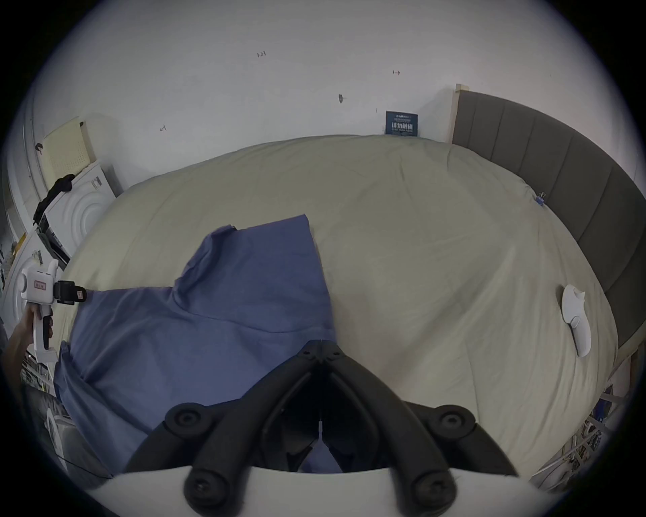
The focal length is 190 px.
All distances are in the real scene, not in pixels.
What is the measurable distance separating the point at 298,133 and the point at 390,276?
2.895 feet

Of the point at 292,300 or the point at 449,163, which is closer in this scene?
the point at 292,300

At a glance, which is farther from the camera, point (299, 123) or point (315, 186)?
point (299, 123)

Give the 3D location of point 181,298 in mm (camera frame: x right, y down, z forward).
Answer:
(-178, 49, 195)

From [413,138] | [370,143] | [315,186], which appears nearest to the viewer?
[315,186]

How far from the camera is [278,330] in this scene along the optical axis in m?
0.178

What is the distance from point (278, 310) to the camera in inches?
7.66

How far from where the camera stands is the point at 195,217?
0.352m

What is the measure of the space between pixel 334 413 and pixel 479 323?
200 millimetres

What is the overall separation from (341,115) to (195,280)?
924 mm

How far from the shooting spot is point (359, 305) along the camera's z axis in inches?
7.92

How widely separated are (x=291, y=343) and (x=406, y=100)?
3.563 feet

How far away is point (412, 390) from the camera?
13.6 cm

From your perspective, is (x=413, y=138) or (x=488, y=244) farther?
(x=413, y=138)

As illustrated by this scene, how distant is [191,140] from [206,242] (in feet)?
3.212

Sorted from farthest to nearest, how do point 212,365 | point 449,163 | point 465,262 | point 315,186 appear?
point 449,163, point 315,186, point 465,262, point 212,365

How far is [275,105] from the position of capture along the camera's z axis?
68.9 cm

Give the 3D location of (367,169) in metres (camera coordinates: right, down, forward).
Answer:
(0.110, -0.221, 0.432)

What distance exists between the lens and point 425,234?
0.265 m

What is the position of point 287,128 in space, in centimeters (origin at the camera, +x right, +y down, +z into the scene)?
(-17.2, -63.3, 77.8)

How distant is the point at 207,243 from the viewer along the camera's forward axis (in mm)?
226

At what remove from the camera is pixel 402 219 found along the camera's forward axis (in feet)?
0.953

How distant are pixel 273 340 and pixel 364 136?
2.760 ft
